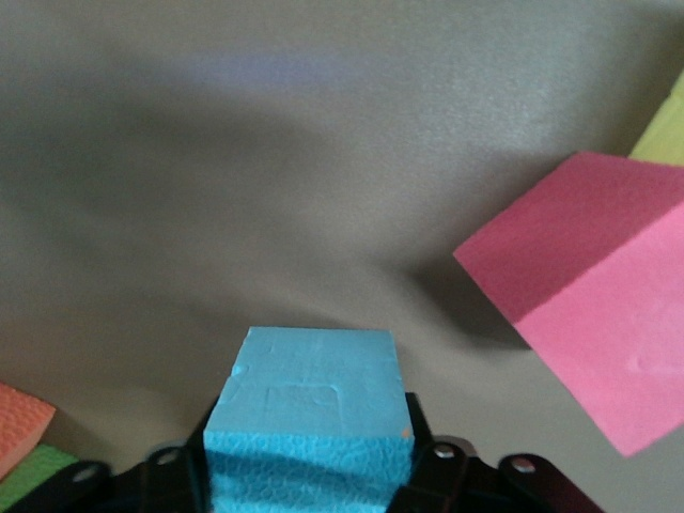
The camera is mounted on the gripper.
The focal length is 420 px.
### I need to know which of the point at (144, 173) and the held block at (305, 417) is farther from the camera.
The point at (144, 173) is deeper.

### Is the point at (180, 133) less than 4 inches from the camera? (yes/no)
No.

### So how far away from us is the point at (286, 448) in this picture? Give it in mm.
I'd estimate 115 millimeters.

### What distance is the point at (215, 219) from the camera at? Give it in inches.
That's 6.2 inches.

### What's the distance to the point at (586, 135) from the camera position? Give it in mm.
The point at (586, 135) sits about 148 millimeters away.

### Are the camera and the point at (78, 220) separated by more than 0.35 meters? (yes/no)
No.

